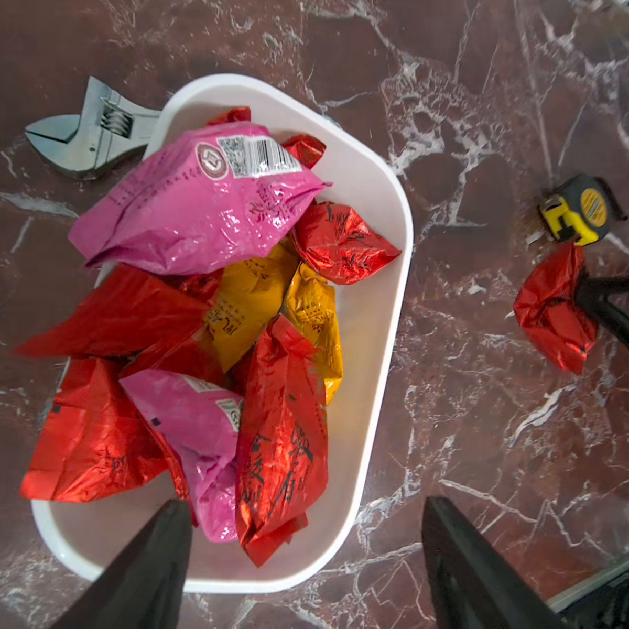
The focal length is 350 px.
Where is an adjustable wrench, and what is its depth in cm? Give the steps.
Location: (91, 137)
Edges: (51, 164), (131, 101)
Size in the image = √((131 − 51)² + (164 − 101)²) = 102 px
Actual size ≈ 5.9 cm
Depth = focal length × actual size / size in the image = 350 × 5.9 / 102 = 20.2 cm
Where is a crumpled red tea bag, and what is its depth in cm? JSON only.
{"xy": [550, 310], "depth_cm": 23.3}
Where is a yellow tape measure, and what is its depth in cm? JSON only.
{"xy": [579, 209], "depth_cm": 37.9}
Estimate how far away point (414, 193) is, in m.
0.325
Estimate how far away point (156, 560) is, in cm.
7.4
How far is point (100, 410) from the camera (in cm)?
14.9
